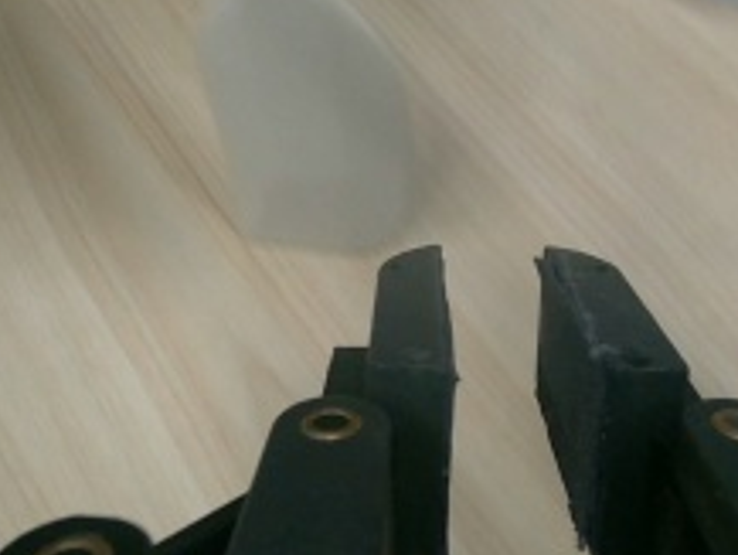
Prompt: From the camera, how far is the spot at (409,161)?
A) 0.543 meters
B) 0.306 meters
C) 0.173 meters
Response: C)

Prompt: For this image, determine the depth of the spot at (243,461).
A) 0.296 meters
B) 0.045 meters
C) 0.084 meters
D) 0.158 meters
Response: D)

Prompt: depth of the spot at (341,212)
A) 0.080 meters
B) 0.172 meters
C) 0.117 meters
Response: B)

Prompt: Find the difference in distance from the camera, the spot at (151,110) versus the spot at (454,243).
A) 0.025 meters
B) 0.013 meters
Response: A)

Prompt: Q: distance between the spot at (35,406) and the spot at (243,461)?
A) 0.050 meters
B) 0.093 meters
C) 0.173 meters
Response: A)

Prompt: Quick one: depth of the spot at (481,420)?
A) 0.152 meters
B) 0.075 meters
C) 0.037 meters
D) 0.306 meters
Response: A)

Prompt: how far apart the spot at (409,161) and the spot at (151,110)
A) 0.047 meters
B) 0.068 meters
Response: B)

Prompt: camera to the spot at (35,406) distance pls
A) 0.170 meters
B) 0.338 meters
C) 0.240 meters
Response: A)

